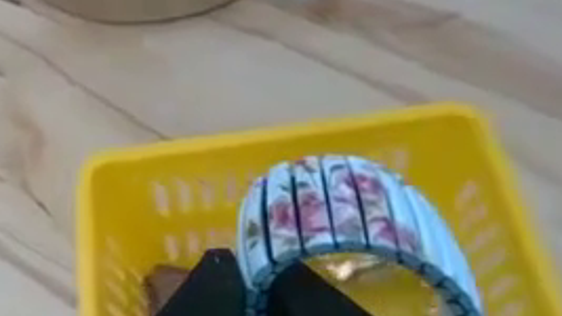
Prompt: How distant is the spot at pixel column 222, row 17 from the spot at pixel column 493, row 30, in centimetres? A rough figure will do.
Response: 11 centimetres

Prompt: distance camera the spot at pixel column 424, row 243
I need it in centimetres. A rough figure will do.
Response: 10 centimetres

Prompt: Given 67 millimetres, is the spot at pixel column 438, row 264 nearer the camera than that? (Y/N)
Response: N

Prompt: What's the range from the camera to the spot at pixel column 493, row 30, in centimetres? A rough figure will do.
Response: 29 centimetres

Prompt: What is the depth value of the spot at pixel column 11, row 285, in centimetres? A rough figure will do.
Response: 22 centimetres

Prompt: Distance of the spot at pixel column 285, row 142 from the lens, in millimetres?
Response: 192 millimetres

